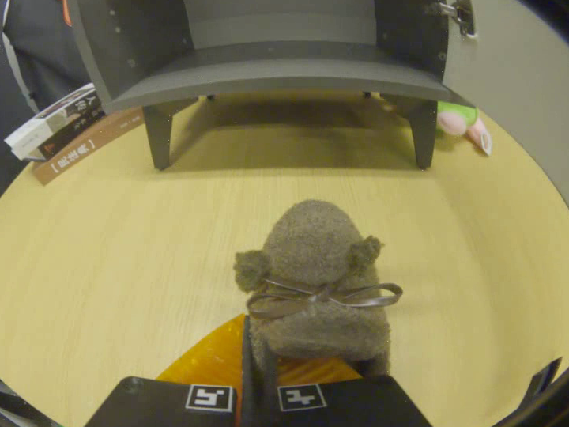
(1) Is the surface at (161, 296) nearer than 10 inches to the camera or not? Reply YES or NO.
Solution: YES
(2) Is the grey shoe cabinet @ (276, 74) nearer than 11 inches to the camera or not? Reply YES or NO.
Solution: YES
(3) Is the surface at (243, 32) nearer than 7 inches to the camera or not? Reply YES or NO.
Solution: NO
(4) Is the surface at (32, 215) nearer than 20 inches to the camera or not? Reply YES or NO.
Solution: YES
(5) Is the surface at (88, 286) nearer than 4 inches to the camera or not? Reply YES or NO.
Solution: NO
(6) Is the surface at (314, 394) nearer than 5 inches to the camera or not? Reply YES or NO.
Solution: YES
